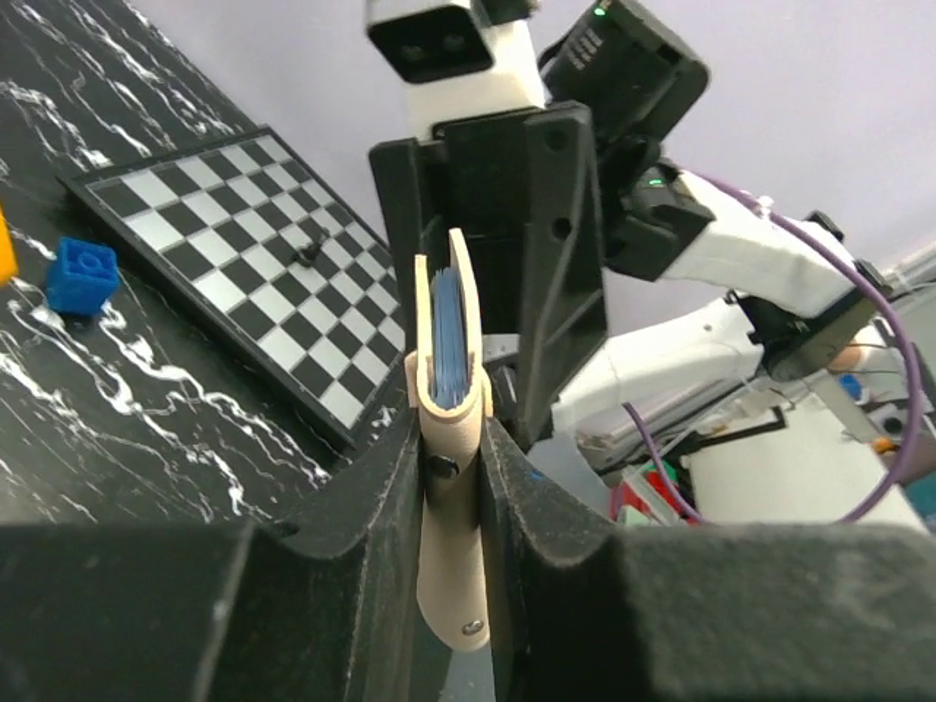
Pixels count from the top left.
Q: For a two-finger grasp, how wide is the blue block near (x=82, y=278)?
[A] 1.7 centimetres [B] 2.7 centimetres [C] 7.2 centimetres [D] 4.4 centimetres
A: [D] 4.4 centimetres
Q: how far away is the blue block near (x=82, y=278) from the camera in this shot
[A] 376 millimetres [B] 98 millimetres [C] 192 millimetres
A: [A] 376 millimetres
